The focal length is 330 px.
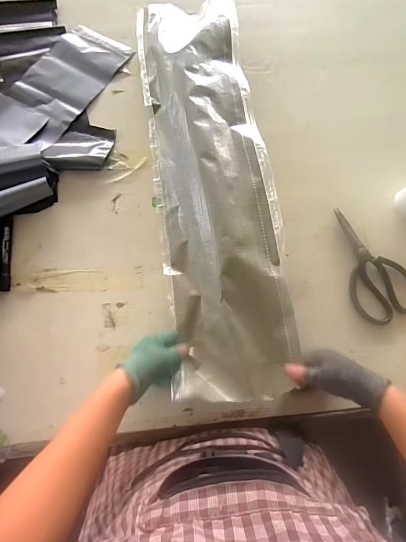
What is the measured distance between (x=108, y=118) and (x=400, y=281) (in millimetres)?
649

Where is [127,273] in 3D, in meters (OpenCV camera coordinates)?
(-0.134, 0.005, 0.586)

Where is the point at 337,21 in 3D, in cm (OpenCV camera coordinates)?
(32.8, -61.0, 80.6)

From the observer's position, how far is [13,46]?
2.406 feet

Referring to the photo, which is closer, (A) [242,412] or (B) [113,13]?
(A) [242,412]

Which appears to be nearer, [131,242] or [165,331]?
[165,331]

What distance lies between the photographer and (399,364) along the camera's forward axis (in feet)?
1.785

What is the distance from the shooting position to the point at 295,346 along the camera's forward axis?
49.9 centimetres

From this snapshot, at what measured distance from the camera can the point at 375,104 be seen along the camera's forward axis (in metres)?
0.734

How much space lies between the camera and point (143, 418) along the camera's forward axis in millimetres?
518

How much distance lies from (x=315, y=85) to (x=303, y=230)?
1.196 feet

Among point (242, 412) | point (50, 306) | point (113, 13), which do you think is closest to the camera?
point (242, 412)

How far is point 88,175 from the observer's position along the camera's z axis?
2.113ft

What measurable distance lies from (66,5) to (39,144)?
1.304 ft

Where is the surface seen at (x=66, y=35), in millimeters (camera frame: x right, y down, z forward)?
(-305, -526, 748)

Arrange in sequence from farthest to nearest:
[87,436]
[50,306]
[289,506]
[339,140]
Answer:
1. [339,140]
2. [50,306]
3. [87,436]
4. [289,506]

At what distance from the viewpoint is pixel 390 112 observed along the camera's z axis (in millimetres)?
729

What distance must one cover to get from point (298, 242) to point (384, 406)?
300 millimetres

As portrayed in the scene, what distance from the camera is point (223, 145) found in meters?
0.589

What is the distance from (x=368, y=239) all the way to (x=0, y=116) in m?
0.752

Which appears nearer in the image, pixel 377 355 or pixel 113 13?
pixel 377 355

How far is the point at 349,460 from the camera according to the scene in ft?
2.114

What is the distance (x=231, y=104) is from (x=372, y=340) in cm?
50.0
